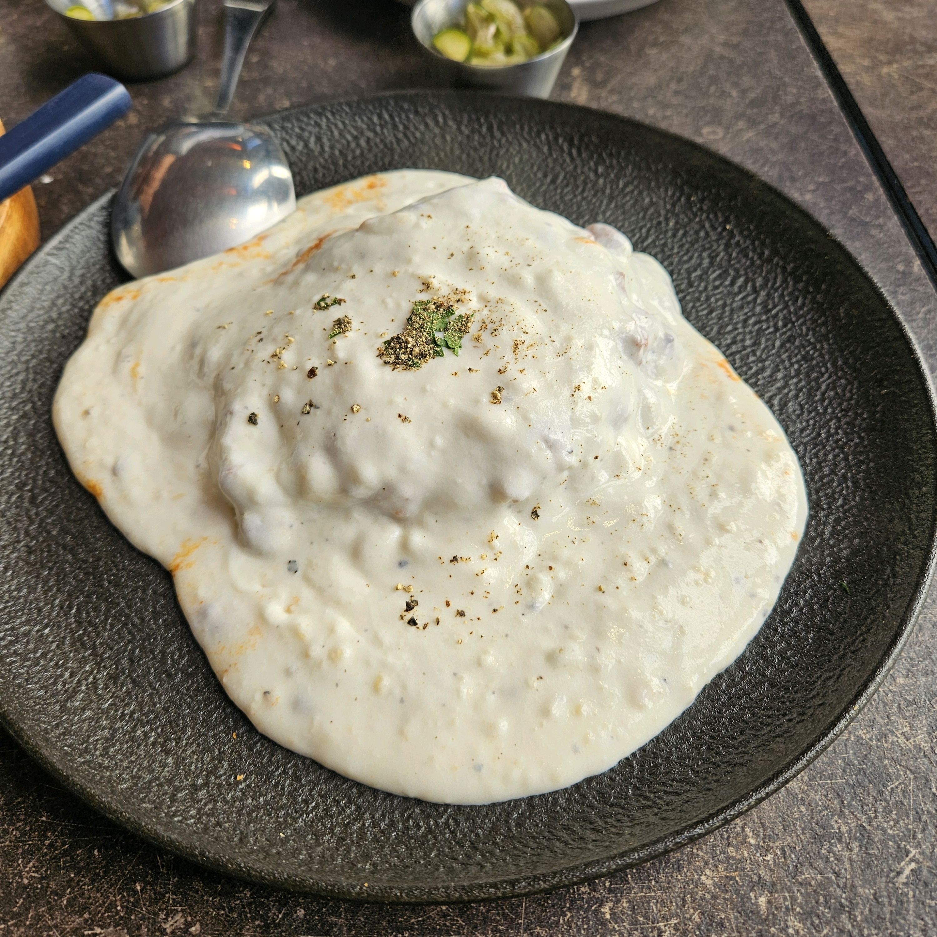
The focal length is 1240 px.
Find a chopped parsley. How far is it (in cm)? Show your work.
Location: (426, 335)
Edge pixels: (383, 362), (469, 312)
Size in pixels = √((469 - 383)² + (362 - 312)²) = 99 px
Physical size ≈ 2.8 cm
Depth = focal length · physical size / size in pixels = 1240 · 2.8 / 99 = 35.1 cm
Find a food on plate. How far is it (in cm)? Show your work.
Location: (441, 485)
Edge pixels: (87, 339), (767, 615)
Size in pixels = √((767 - 87)² + (615 - 339)²) = 734 px
Physical size ≈ 20.2 cm
Depth = focal length · physical size / size in pixels = 1240 · 20.2 / 734 = 34.1 cm
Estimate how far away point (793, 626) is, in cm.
33.3
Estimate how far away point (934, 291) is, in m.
0.42
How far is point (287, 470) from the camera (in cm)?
33.9
